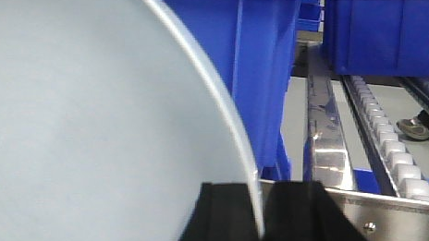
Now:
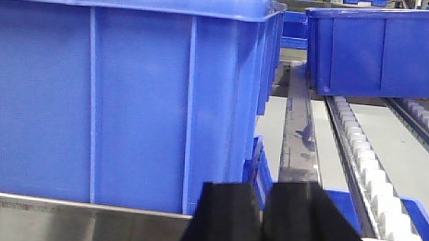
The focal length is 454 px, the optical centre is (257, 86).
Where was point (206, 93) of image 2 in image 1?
[249, 66]
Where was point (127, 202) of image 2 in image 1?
hidden
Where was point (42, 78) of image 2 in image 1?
hidden
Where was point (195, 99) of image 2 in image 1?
[239, 71]
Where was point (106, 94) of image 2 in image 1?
hidden
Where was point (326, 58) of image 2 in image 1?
[344, 38]
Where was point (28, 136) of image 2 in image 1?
hidden
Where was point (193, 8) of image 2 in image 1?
out of view
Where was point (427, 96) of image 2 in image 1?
out of view
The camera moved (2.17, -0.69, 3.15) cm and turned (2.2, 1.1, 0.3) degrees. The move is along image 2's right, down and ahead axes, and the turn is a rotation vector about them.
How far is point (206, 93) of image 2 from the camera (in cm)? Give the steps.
In image 1: (249, 66)
Lens distortion: small
Corrected for the turn = (249, 66) rotated by (-2.2, -1.1, -0.3) degrees = (240, 84)
Disparity in x = 240 - 206 = 34 px
Pixels from centre = 240 - 257 = -17 px
Depth = (focal length * move right - pixels from centre * move ahead) / disparity = (454 * 2.17 - (-17) * 3.15) / 34 = (985.18 - (-53.55)) / 34 = 1038.73 / 34 = 30.6 cm
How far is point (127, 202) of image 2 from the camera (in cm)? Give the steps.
In image 1: hidden, so can't triangulate
Estimated depth: about 33.8 cm
